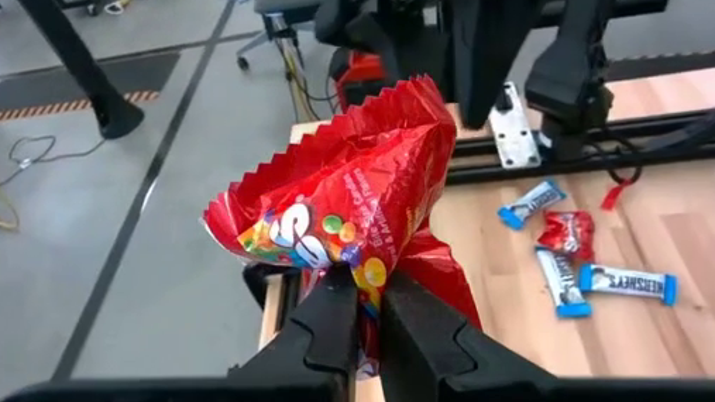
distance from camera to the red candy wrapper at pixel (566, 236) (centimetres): 54
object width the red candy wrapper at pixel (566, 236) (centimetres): 6
